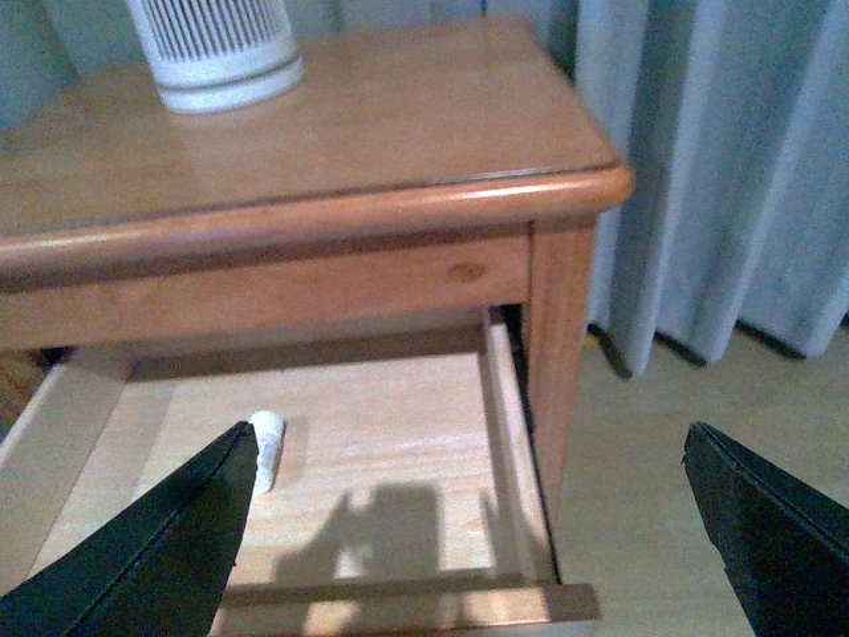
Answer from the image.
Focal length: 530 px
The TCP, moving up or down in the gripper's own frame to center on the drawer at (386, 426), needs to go 21.6 centimetres down.
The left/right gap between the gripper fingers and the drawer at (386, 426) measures 4.0 centimetres to the left.
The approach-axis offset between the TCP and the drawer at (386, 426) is 25.3 centimetres.
